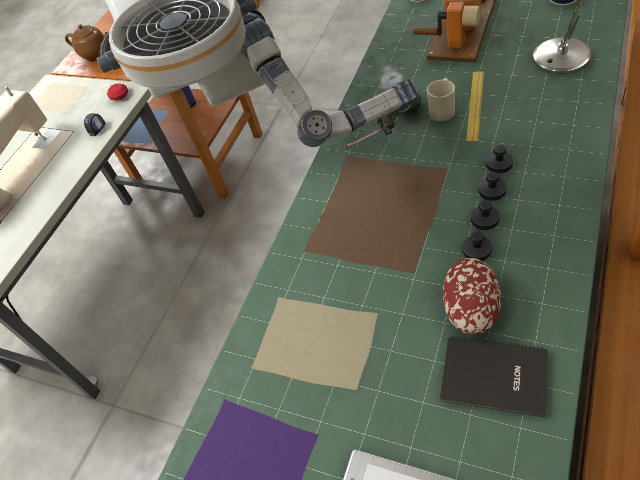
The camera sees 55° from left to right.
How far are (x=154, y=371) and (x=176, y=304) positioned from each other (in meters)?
0.32

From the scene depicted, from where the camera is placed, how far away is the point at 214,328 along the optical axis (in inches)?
100.19

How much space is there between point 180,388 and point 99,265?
0.84 meters

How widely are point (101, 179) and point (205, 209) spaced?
0.70m

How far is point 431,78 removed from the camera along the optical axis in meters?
1.95

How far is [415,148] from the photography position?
1.77 m

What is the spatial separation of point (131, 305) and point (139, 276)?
0.16 metres

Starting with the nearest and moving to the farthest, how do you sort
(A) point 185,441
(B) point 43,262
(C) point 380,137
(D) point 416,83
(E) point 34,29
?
(A) point 185,441
(C) point 380,137
(D) point 416,83
(B) point 43,262
(E) point 34,29

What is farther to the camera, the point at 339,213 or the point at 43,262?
the point at 43,262

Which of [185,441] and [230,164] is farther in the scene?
[230,164]

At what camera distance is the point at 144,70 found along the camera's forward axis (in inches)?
48.62

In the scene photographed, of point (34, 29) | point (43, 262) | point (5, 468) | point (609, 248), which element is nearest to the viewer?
point (609, 248)

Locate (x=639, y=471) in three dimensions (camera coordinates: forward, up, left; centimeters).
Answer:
(126.3, -48.0, -66.3)

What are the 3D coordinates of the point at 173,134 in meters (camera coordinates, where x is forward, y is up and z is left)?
(2.942, 0.510, 0.708)

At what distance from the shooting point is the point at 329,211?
167.9 centimetres

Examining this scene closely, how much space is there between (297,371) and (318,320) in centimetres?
13.8

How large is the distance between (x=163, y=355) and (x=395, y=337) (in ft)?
4.59

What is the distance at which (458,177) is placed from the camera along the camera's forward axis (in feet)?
5.47

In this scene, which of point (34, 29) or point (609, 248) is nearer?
point (609, 248)

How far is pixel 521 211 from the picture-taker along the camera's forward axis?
5.103 ft

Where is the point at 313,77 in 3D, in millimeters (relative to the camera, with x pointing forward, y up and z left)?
(3469, 926, 37)

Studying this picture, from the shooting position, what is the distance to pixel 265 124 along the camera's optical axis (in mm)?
3295

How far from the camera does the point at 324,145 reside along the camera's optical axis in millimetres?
1848
